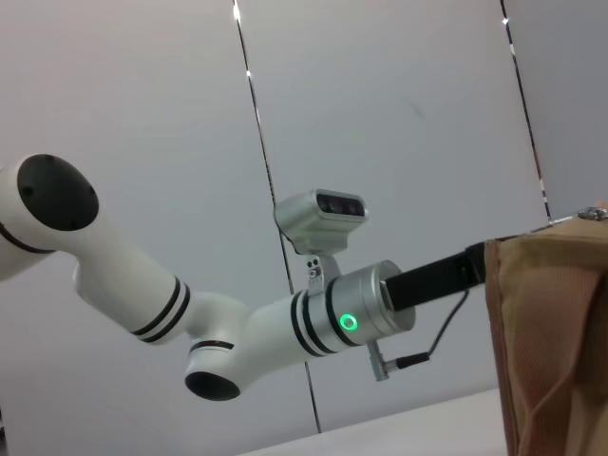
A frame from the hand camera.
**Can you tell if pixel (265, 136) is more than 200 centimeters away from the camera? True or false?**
False

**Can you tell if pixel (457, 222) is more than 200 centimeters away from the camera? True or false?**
False

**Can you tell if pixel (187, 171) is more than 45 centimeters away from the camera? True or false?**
True

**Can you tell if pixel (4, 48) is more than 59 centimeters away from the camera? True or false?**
True

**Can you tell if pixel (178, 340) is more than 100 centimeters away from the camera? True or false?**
False

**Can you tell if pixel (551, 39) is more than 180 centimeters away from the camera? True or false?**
False

